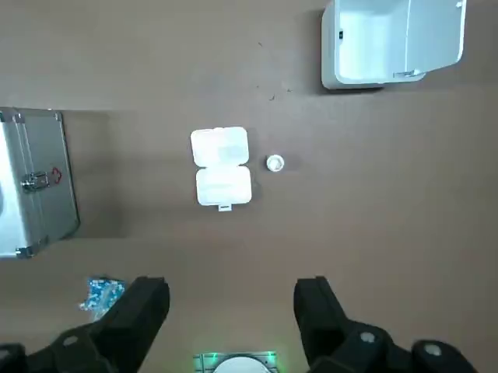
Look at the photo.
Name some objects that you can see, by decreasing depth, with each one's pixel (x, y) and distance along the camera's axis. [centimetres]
- blue and white packet: [103, 292]; 65.1 cm
- white open box: [222, 181]; 61.6 cm
- white bottle cap: [275, 163]; 58.1 cm
- white open box: [366, 43]; 56.6 cm
- silver metal case: [38, 208]; 51.7 cm

